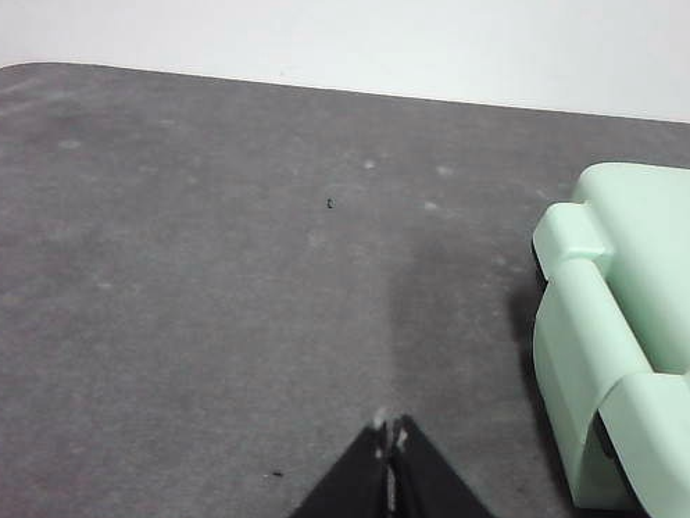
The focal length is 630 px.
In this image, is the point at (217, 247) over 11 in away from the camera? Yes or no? yes
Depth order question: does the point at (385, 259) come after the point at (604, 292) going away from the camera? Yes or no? yes
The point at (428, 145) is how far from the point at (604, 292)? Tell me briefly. roughly 13.6 in
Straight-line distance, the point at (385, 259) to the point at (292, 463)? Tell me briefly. About 6.7 in, straight-line.
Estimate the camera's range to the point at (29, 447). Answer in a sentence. It's roughly 10.1 in from the lens.
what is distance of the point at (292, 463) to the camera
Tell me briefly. 10.1 in from the camera.
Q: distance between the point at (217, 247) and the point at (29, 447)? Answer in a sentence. The distance is about 6.5 in.
